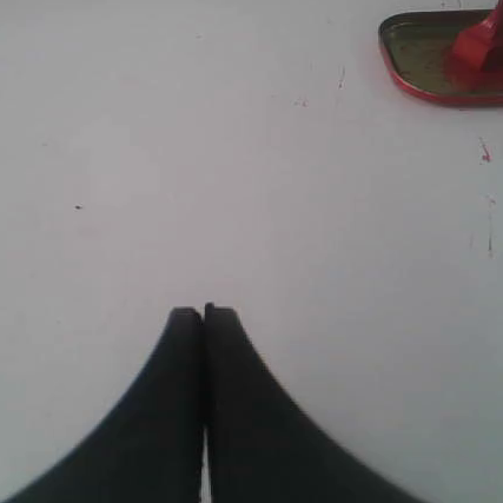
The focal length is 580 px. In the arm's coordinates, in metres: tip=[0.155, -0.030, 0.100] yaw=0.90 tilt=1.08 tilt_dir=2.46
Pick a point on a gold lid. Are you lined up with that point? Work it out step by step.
Gold lid: pixel (418, 53)
Where the gripper would land if lowered vertically: (191, 487)
Offset right in the picture ≈ 0.136 m
Offset up in the picture ≈ 0.242 m
Picture right, in the arm's axes = (cos(yaw), sin(yaw)) = (cos(0.90), sin(0.90)) = (0.622, 0.783)
Picture up, in the arm's axes = (-sin(yaw), cos(yaw)) = (-0.783, 0.622)
Move = offset right · picture right + offset up · picture up = 0.136 · (0.622, 0.783) + 0.242 · (-0.783, 0.622) = (-0.105, 0.257) m
New position = tip + move = (0.155, -0.030) + (-0.105, 0.257) = (0.050, 0.227) m
Length of the move = √((-0.105)² + 0.257²) = 0.278 m
Lined up (within 0.02 m)? 0.278 ≥ 0.02, so no
